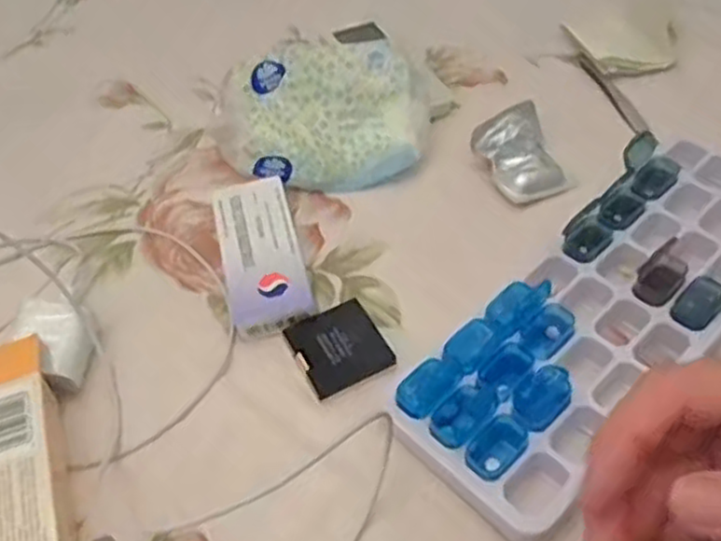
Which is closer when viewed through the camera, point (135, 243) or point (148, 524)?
point (148, 524)

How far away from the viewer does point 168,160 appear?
51.3 centimetres

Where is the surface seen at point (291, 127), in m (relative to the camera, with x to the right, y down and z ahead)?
(-0.047, -0.097, 0.489)

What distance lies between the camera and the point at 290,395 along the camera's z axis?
15.08 inches

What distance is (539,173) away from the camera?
18.34 inches

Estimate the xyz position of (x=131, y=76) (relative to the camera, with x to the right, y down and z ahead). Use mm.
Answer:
(-188, -160, 591)

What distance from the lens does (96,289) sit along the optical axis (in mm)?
433

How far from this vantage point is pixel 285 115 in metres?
0.488

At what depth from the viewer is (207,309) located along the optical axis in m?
0.424

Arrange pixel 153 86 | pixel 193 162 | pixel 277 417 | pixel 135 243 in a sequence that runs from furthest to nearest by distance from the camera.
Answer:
1. pixel 153 86
2. pixel 193 162
3. pixel 135 243
4. pixel 277 417

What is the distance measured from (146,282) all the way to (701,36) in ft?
1.463

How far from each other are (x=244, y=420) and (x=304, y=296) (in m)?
0.077

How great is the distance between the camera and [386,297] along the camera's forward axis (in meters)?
0.423

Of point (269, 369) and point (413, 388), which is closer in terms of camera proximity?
point (413, 388)

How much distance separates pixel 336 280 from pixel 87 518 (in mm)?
184

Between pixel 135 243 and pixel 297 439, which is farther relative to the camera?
pixel 135 243

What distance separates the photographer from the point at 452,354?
368 millimetres

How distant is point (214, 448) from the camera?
1.208 ft

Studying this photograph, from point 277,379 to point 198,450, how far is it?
5.5cm

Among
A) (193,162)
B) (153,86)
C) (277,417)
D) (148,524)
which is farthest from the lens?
(153,86)

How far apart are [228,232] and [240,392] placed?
0.342ft

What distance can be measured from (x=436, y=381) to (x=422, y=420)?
2.1cm

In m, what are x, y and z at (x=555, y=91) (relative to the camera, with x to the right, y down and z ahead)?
(0.145, -0.133, 0.537)
